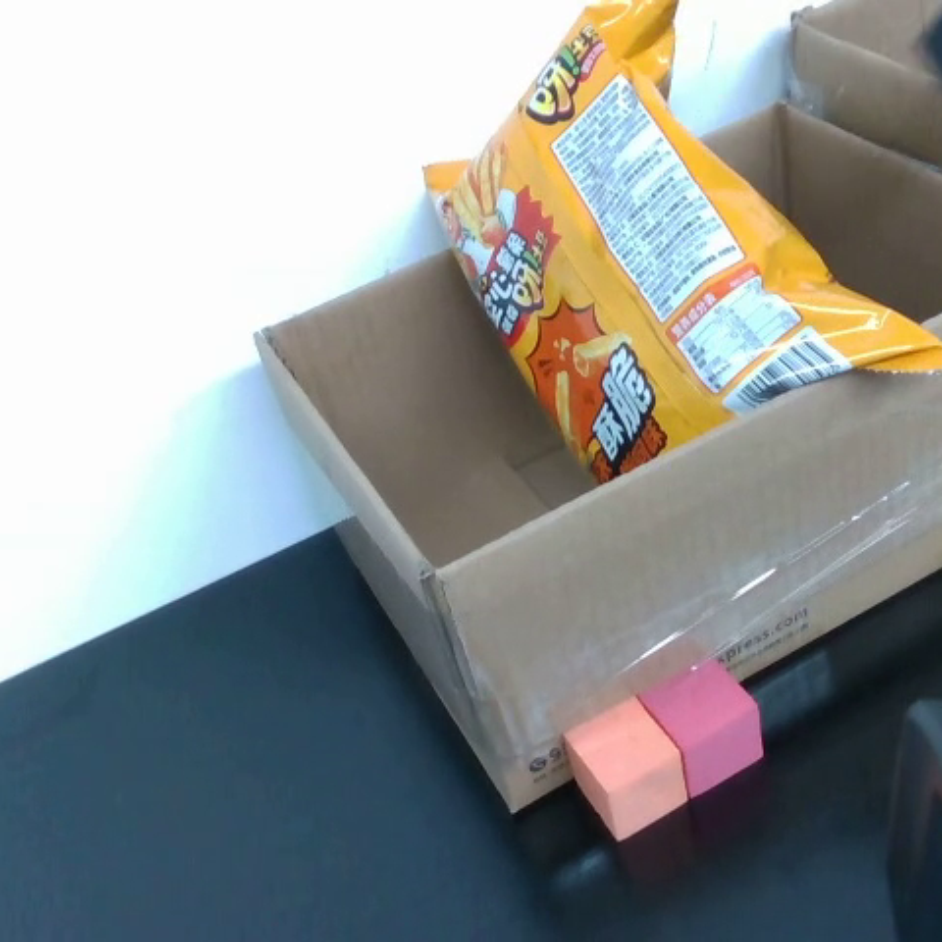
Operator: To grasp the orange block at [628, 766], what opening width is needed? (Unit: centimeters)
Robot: Approx. 4.3 cm
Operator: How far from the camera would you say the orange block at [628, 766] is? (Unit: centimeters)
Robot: Approx. 48.1 cm
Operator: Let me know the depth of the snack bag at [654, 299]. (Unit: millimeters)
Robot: Approx. 501 mm
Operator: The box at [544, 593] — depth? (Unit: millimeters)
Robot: Approx. 444 mm
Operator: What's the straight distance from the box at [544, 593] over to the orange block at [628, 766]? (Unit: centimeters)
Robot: Approx. 8.9 cm
